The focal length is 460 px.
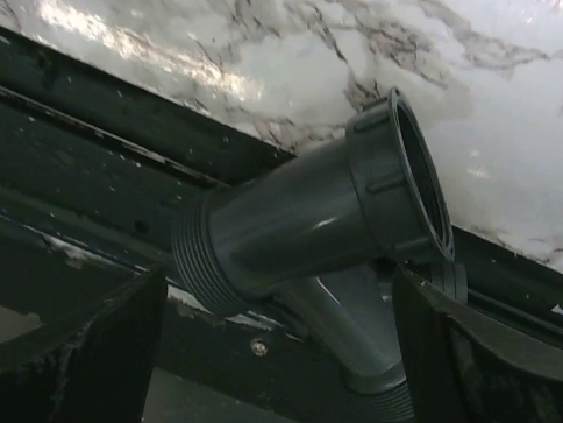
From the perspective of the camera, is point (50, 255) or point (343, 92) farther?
point (50, 255)

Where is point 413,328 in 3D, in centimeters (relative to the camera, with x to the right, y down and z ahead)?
(3.6, 3.2, 12.3)

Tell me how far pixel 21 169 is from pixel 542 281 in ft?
0.904

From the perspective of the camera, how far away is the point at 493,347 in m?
0.081

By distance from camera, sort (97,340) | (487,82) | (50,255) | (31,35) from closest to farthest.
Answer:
(97,340) < (487,82) < (31,35) < (50,255)

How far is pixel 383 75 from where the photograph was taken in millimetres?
196

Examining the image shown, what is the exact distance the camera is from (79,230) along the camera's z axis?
0.821 feet

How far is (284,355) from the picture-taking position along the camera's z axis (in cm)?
26.2

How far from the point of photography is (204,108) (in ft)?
0.700

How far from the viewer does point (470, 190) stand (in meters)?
0.210

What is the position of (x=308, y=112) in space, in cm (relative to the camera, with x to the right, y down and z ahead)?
(1.2, -4.5, 20.7)

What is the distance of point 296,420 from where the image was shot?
283 mm

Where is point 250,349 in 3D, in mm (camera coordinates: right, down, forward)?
(-18, 80, 264)

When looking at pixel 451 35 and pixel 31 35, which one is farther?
pixel 31 35

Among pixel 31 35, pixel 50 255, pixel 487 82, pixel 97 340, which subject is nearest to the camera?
pixel 97 340

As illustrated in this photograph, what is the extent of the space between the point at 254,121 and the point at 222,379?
0.159 metres

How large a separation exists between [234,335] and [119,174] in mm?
109

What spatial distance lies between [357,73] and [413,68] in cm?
2.4

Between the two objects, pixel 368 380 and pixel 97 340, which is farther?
pixel 368 380

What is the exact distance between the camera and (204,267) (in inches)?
7.23

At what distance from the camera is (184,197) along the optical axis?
9.30 inches

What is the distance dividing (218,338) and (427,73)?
18.0 centimetres
